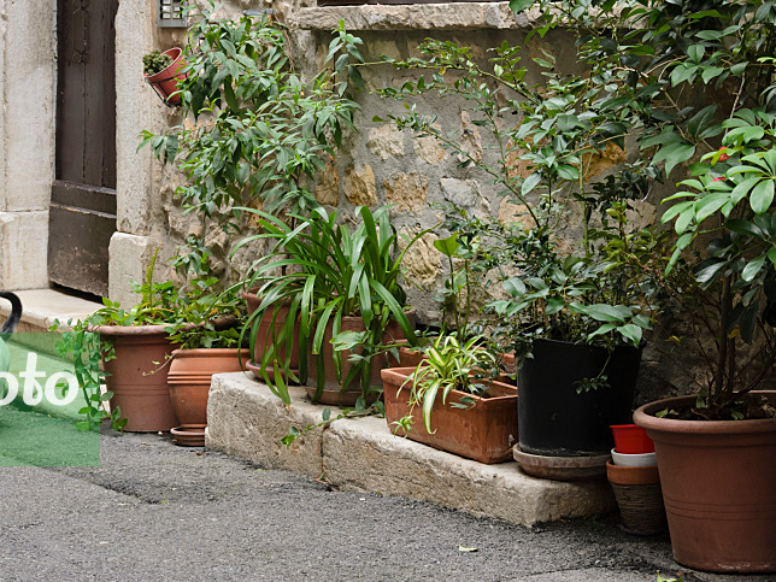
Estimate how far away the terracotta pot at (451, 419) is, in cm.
424.2
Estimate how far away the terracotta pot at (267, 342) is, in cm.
511.7
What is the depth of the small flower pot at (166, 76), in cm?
588.3
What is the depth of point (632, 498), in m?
3.95
